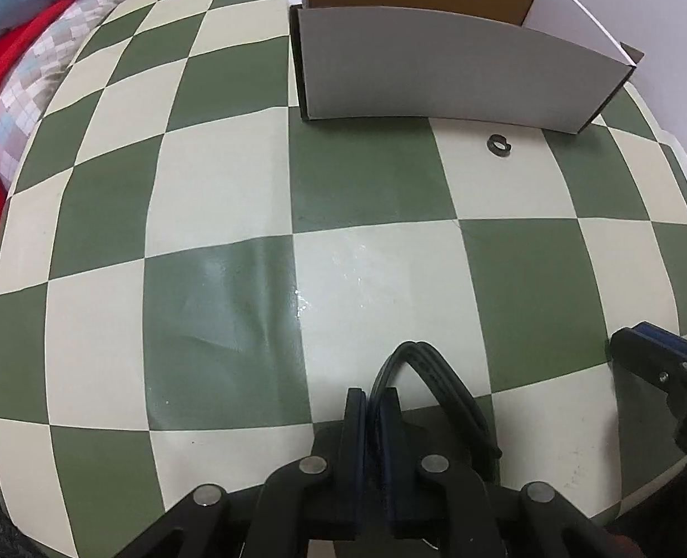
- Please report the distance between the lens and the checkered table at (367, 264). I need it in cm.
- 14.5 cm.
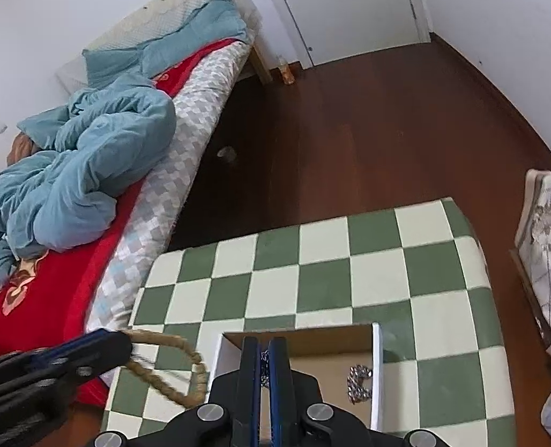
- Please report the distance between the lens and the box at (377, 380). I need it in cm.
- 26.5 cm.
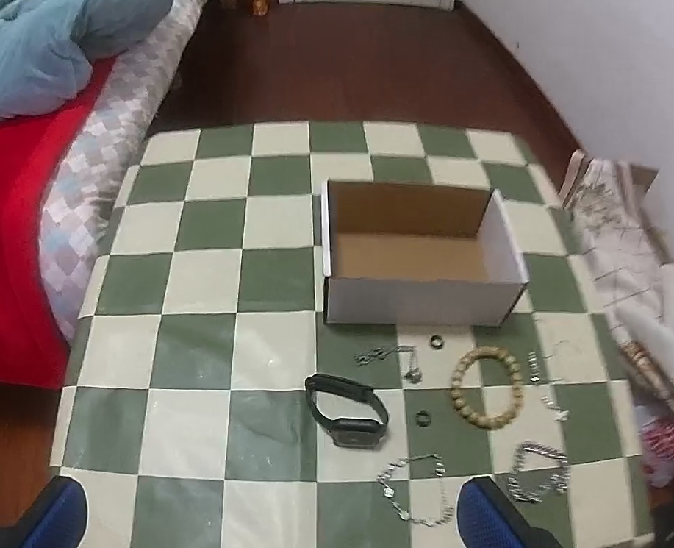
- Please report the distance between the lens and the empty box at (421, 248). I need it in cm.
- 48.2 cm.
